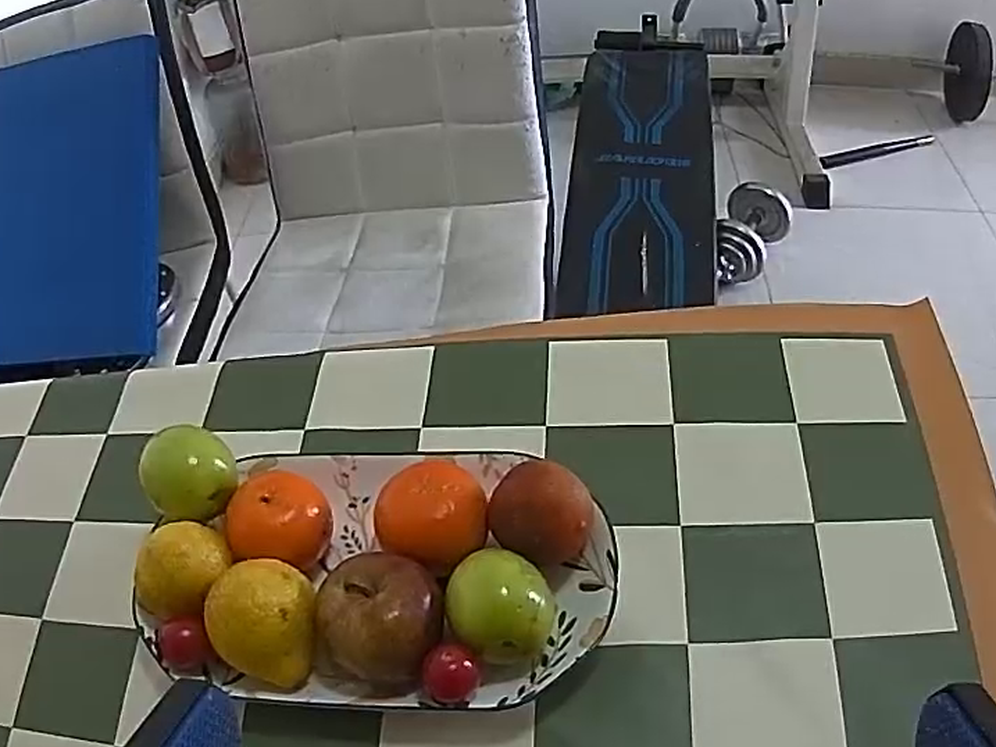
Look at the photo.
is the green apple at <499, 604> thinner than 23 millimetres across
no

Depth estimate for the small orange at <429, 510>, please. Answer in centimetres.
44.3

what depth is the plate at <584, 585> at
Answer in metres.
0.455

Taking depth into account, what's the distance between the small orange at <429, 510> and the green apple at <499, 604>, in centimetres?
6.8

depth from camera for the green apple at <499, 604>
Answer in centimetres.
40.7

